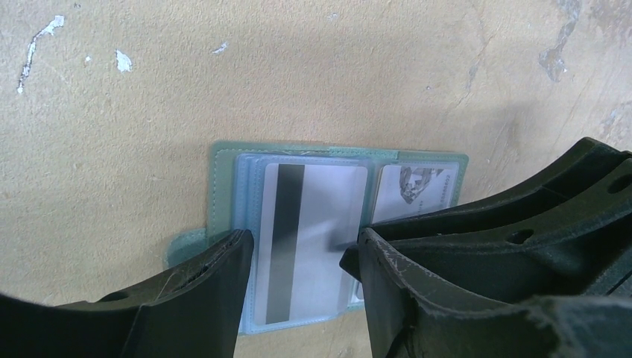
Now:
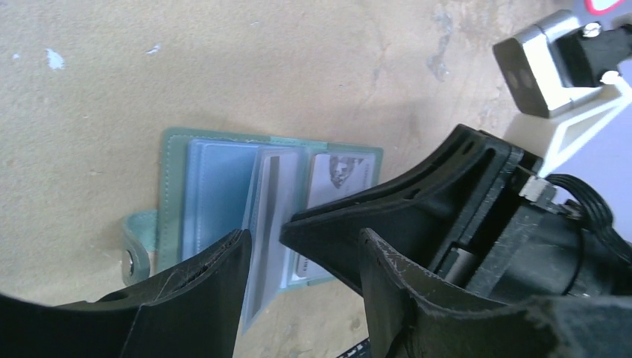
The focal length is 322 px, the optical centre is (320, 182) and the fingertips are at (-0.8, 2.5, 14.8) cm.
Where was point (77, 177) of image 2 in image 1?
[139, 182]
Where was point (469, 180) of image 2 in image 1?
[615, 229]
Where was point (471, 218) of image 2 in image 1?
[615, 285]
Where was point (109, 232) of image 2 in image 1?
[167, 238]
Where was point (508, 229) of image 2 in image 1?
out of view
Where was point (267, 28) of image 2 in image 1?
[347, 21]
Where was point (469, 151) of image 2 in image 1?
[622, 189]
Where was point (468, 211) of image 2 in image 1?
[612, 276]
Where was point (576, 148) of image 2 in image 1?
out of view
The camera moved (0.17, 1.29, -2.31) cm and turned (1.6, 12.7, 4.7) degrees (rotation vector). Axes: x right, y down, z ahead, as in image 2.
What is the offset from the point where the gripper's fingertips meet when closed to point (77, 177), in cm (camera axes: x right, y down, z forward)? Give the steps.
Same point in image 1: (139, 182)
Lens distortion: small
With the camera's turn undone = (139, 182) rotated by (-1.6, -12.7, -4.7) degrees = (31, 213)
Shift in x = 31 − 77 = -46 px
Pixels from centre = 31 − 320 = -289 px
Depth = (focal length × move right − pixels from centre × move ahead) / shift = (322 × 0.17 − (-289) × (-2.31)) / (-46) = (54.74 − 667.59) / (-46) = -612.85 / (-46) = 13.3 cm
Right of the camera ≈ -10.2 cm
Down from the camera ≈ -0.2 cm
From the fingertips = (right, down, depth) − fingertips = (-10.2, -0.2, 13.3) − (-0.8, 2.5, 14.8) = (-9.4, -2.7, -1.5) cm
If I closed now, would that point be between the fingertips? no
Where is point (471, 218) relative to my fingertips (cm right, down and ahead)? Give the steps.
Same point in image 1: (615, 285)
Lens distortion: small
With the camera's turn undone = (615, 285) rotated by (-1.6, -12.7, -4.7) degrees = (512, 260)
Shift in y = 260 − 218 = 42 px
Pixels from centre = 260 − 182 = 78 px
Depth = (focal length × move down − pixels from centre × move ahead) / shift = (322 × 1.29 − 78 × (-2.31)) / 42 = (415.38 − (-180.18)) / 42 = 595.56 / 42 = 14.2 cm
Right of the camera = (x − centre x) × depth / focal length = (471 − 320) × 14.2 / 322 = 6.7 cm
Down from the camera = (y − centre y) × depth / focal length = (218 − 182) × 14.2 / 322 = 1.6 cm
From the fingertips = (right, down, depth) − fingertips = (6.7, 1.6, 14.2) − (-0.8, 2.5, 14.8) = (7.5, -0.9, -0.6) cm
If I closed now, would that point be between the fingertips? no
